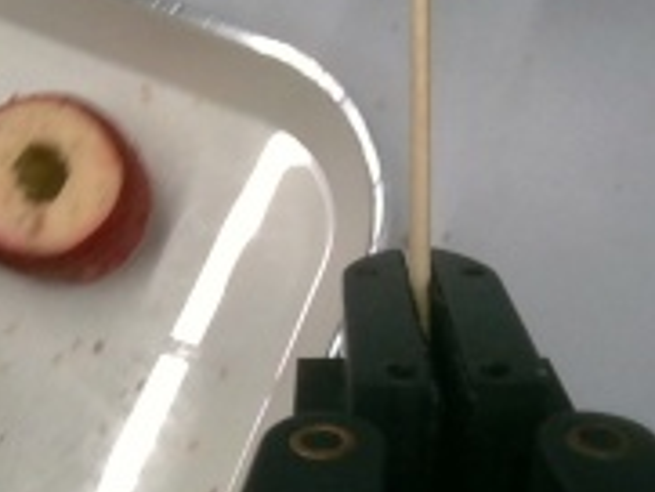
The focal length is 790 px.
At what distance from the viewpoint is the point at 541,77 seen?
0.488 ft

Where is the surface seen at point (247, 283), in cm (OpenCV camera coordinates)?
(-1.4, 0.7, 13.9)

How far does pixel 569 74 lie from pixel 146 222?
0.083 metres

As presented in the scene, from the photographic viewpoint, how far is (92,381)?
13.6 cm

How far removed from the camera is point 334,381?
0.275 ft

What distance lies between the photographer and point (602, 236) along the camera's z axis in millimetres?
142

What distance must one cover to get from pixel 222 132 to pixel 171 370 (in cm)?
4.4

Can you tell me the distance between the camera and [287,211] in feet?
0.465

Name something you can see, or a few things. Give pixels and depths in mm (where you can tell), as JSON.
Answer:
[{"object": "tray", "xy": [331, 146], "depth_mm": 137}, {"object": "wooden skewer", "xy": [421, 37]}]

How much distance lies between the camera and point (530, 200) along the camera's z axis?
0.144m

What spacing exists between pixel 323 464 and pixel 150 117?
9.7 centimetres

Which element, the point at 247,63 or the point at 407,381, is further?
the point at 247,63

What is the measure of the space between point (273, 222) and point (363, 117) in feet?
0.088

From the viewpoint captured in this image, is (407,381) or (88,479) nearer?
(407,381)

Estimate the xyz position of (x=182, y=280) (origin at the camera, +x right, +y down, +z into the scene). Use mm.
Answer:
(-26, 6, 140)

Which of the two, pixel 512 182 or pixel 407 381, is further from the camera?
pixel 512 182

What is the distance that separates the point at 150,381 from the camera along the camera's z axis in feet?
0.447

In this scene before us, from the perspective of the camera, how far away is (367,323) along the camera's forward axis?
0.084m
